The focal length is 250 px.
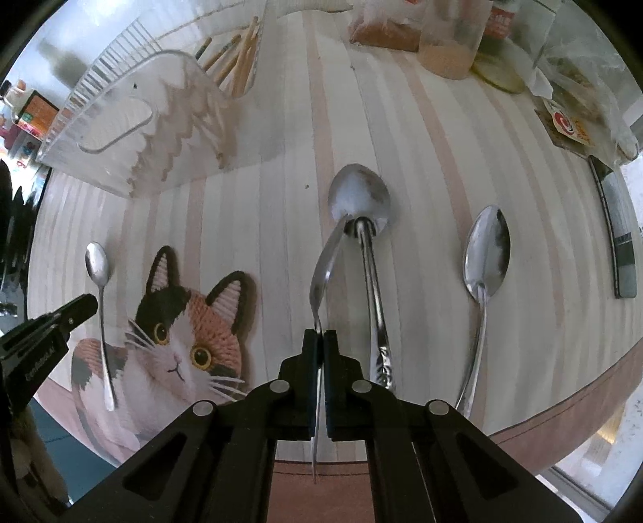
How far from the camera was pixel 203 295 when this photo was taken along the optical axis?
0.143 meters

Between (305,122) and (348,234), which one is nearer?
(348,234)

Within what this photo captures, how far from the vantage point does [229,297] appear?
141 millimetres

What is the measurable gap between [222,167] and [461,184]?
163 mm

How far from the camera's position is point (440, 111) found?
14.3 cm

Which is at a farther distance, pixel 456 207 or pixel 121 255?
pixel 121 255

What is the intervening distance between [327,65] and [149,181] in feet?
0.574

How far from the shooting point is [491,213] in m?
0.114

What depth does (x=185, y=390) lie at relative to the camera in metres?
0.136

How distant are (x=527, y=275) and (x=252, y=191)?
0.625ft

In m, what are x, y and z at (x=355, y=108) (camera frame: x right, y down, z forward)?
(0.025, -0.119, 0.150)

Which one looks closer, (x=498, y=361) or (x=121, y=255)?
(x=498, y=361)

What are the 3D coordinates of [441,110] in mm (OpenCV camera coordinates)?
(93, -125, 143)

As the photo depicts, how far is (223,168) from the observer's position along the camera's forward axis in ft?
0.505

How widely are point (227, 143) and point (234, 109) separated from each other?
0.110 feet

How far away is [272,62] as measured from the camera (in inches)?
6.55

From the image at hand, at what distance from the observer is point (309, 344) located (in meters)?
0.104
